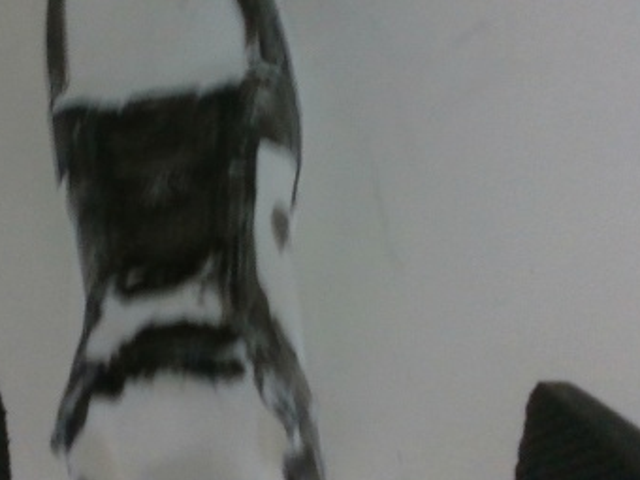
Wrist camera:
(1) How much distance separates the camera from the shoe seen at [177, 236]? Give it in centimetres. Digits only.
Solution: 14.9
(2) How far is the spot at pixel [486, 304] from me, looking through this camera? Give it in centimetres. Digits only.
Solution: 20.3
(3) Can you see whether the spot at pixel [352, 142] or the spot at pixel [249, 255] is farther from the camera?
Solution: spot at pixel [352, 142]
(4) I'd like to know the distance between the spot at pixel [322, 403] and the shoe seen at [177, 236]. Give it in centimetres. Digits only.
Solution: 7.3
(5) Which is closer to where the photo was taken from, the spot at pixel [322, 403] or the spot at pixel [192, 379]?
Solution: spot at pixel [192, 379]
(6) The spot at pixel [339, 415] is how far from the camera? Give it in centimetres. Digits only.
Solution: 20.6
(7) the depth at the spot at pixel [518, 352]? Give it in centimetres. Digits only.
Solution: 20.5
